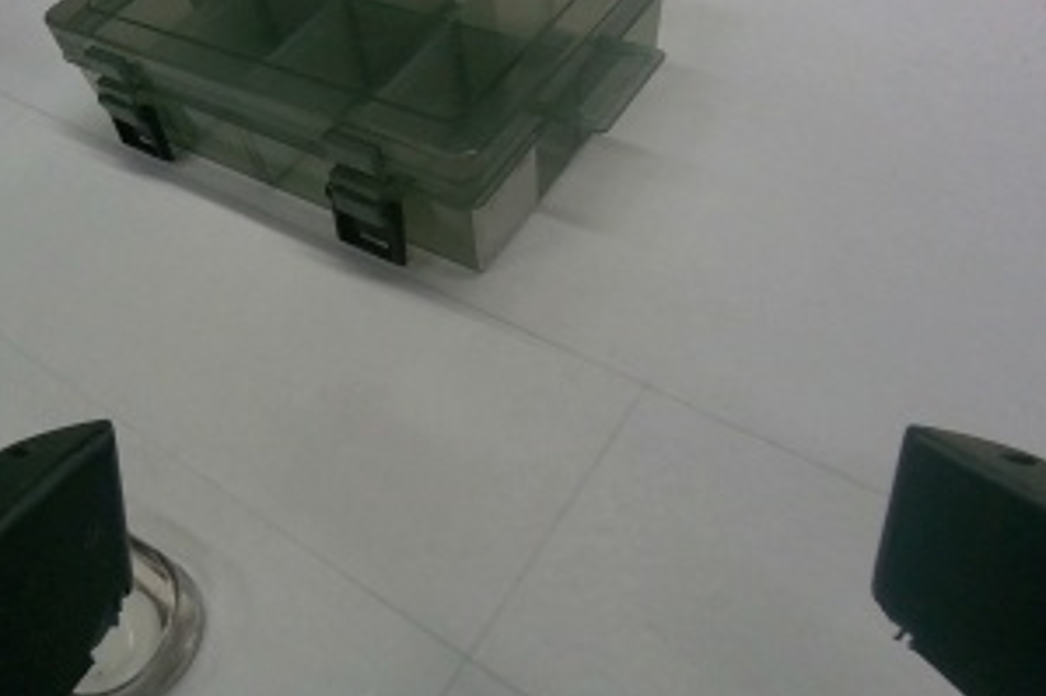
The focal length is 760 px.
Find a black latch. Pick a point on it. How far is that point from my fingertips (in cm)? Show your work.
Where the fingertips would meet: at (488, 466), depth ≈ 11.2 cm
Black latch: at (365, 204), depth ≈ 23.6 cm
Ahead = object depth − fingertip depth = 23.6 − 11.2 = 12.4 cm
Right of the fingertips ≈ -2.8 cm
Down from the fingertips ≈ -7.2 cm
Total distance = √(ahead² + right² + down²) = √(12.4² + (-2.8)² + (-7.2)²) = 14.6 cm
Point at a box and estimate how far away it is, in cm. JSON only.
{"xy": [386, 145], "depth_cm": 22.1}
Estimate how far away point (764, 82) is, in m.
0.28
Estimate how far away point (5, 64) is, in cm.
36.6
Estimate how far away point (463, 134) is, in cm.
21.2
